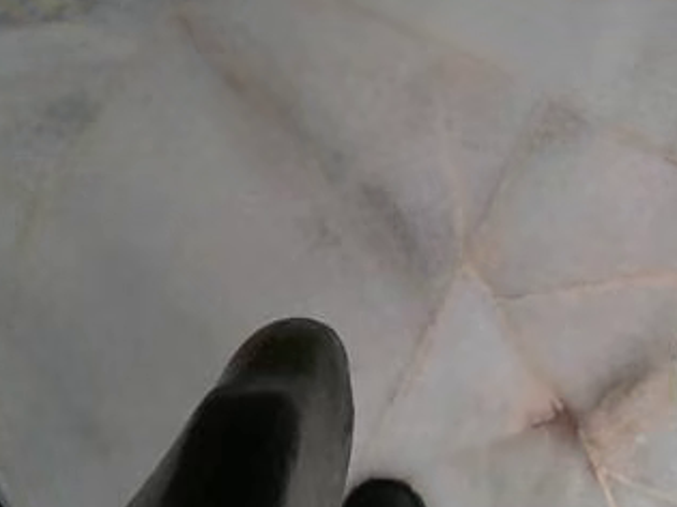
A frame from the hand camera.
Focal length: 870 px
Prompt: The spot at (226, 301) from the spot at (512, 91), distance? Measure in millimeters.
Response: 283 millimeters

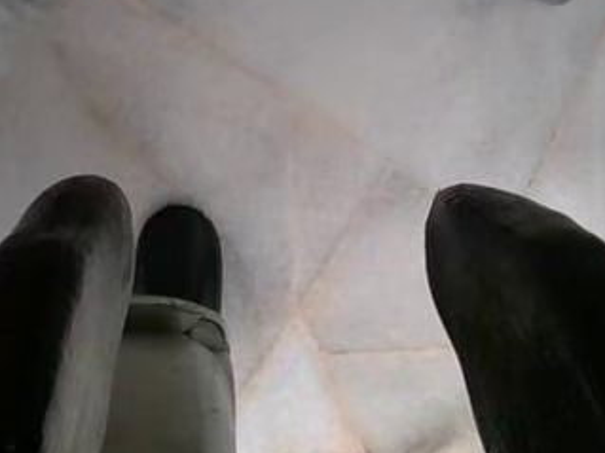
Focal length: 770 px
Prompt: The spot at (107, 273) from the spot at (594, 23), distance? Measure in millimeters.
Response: 682 millimeters

